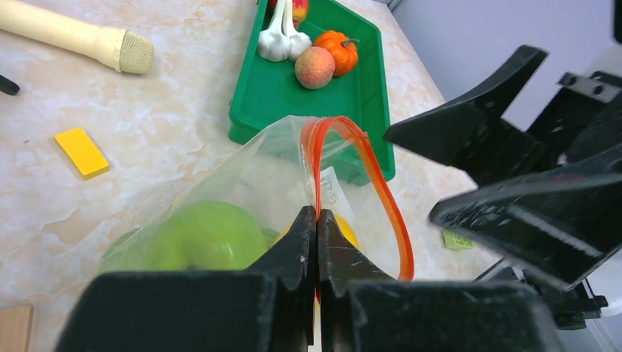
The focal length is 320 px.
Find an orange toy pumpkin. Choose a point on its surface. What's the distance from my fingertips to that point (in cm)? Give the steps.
Where the fingertips would meet: at (316, 217), depth ~ 14.9 cm
Orange toy pumpkin: at (331, 40), depth ~ 54.9 cm
Forward = object depth - fingertip depth = 54.9 - 14.9 = 40.0 cm
Right of the fingertips ~ 2.6 cm
Down from the fingertips ~ -25.4 cm
Straight-line distance = sqrt(forward**2 + right**2 + down**2) = sqrt(40.0**2 + 2.6**2 + (-25.4)**2) = 47.5 cm
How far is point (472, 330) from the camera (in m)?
0.030
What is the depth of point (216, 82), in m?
0.448
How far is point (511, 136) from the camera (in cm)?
22.5
